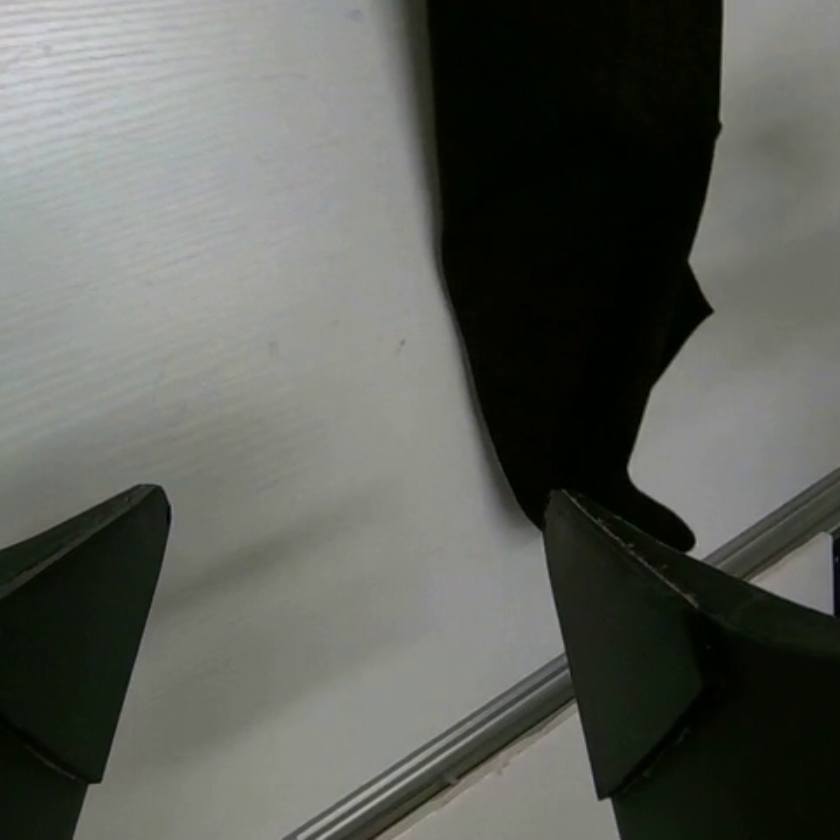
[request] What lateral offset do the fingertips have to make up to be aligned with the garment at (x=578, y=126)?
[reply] 8.3 cm to the right.
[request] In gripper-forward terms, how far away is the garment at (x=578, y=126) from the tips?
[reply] 18.0 cm.
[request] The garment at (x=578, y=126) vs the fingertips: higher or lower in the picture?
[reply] Higher.
